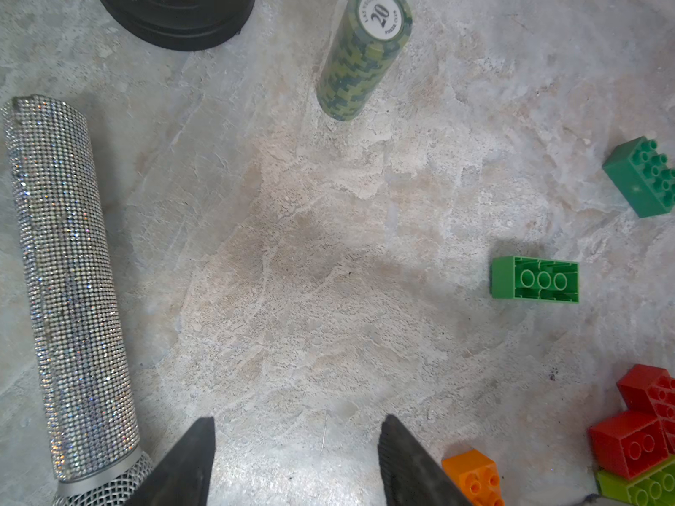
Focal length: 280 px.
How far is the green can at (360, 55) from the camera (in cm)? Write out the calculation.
Physical size ≈ 3.7 cm
Opposite edges: (332, 45), (389, 66)
Apparent size = sqrt((389 - 332)^2 + (66 - 45)^2) = 61 px
Distance = focal length * physical size / apparent size = 280 * 3.7 / 61 = 17.0 cm
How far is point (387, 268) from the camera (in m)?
0.218
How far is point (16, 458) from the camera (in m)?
0.164
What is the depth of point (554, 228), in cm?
25.1
